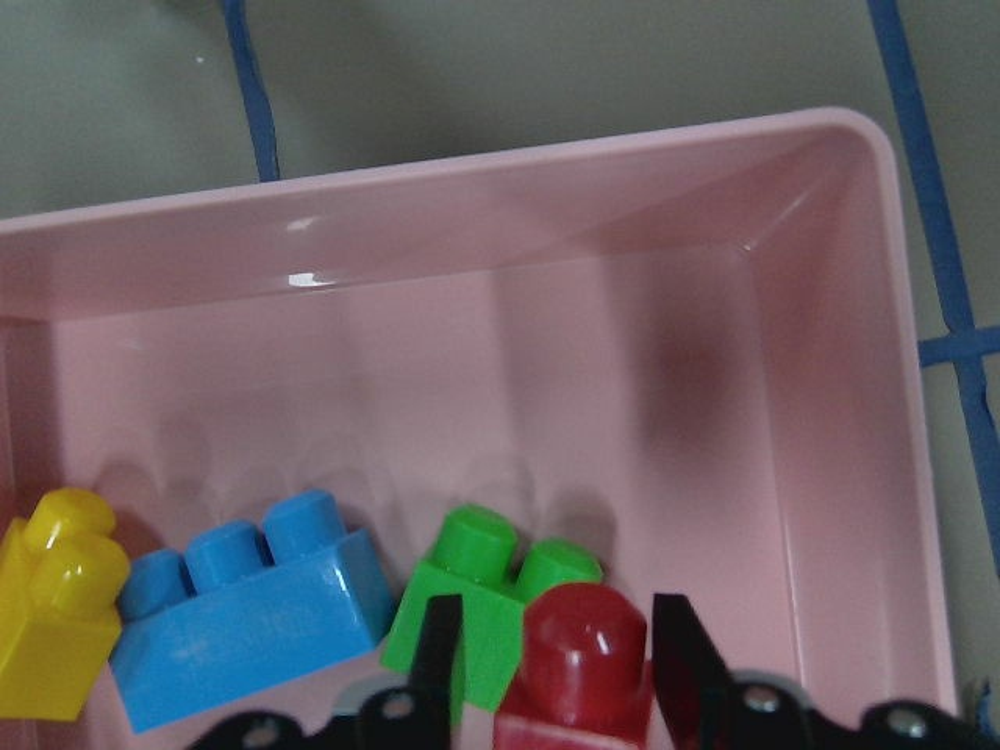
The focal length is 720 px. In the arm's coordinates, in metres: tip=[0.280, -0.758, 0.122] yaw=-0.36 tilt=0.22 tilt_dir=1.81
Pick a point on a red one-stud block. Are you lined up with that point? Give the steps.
Red one-stud block: pixel (582, 663)
Spot straight below the gripper: (558, 641)
Offset right in the image ≈ 0.005 m
Offset up in the image ≈ 0.000 m
Image right, in the arm's axes = (cos(yaw), sin(yaw)) = (cos(-0.36), sin(-0.36)) = (0.936, -0.352)
Image up, in the arm's axes = (-sin(yaw), cos(yaw)) = (0.352, 0.936)
Move = offset right × image right + offset up × image up = 0.005 × (0.936, -0.352) + 0.000 × (0.352, 0.936) = (0.005, -0.002) m
Goal = tip + move = (0.280, -0.758) + (0.005, -0.002) = (0.285, -0.760) m
Distance to move = √(0.005² + (-0.002)²) = 0.005 m
Lined up (within 0.02 m)? 0.005 < 0.02, so yes
